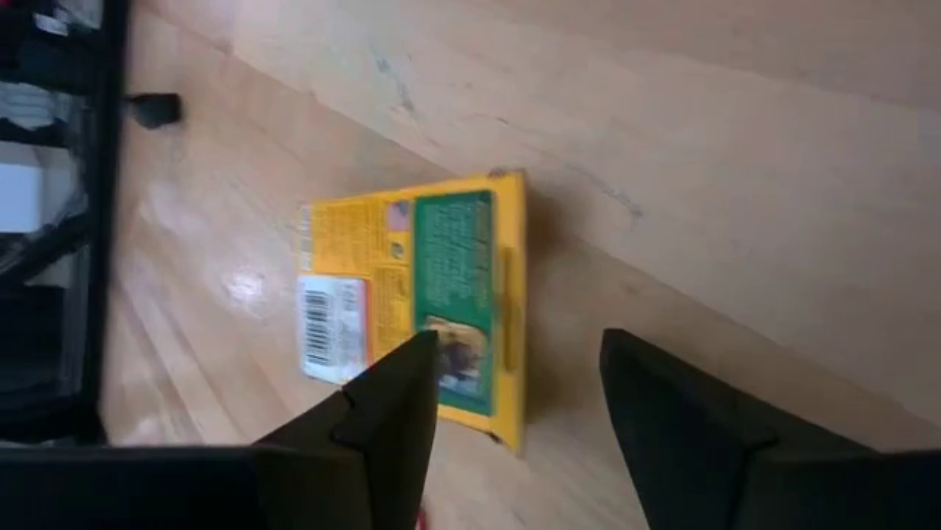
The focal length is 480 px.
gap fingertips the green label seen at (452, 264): 3cm
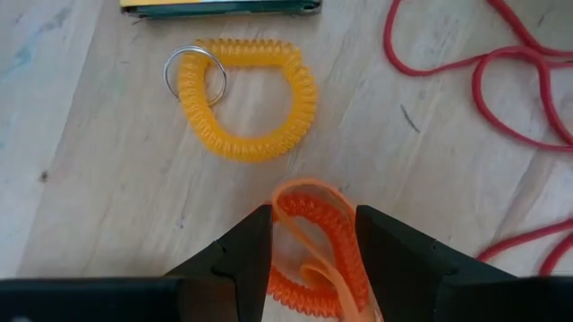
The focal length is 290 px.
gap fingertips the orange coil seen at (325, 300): 4cm
